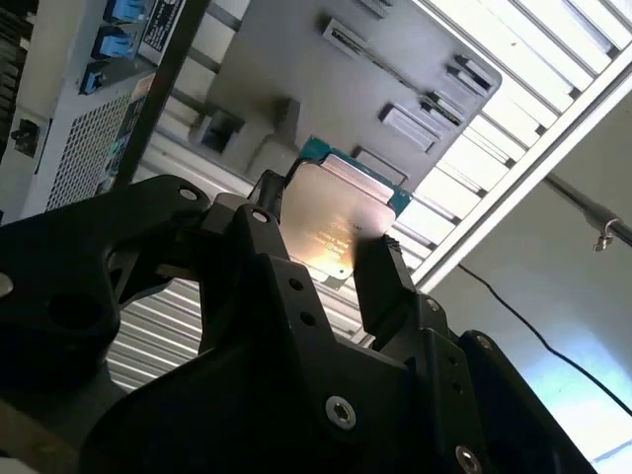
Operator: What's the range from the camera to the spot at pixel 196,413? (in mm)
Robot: 61 mm
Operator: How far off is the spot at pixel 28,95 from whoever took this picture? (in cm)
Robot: 18.9 cm
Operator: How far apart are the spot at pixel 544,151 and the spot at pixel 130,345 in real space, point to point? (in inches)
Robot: 21.6 in
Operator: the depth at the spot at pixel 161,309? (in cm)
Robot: 48.8 cm
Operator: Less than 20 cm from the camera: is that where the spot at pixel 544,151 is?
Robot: no
